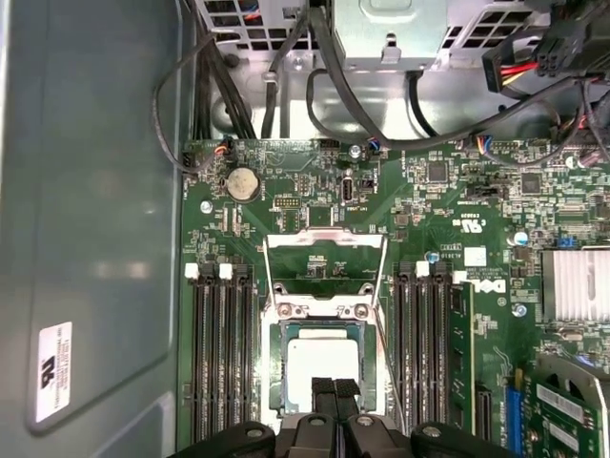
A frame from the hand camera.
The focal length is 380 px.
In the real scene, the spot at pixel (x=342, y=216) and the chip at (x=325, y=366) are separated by 3.6 inches, point to point.
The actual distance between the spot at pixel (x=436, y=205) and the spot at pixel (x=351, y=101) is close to 3.6 inches.
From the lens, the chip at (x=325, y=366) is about 8.8 inches away.
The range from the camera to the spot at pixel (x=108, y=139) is 6.3 inches.
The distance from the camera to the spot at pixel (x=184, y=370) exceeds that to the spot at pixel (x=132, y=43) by 2.0 inches.
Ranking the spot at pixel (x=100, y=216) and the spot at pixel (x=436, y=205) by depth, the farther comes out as the spot at pixel (x=436, y=205).
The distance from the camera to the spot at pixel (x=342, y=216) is 9.4 inches.
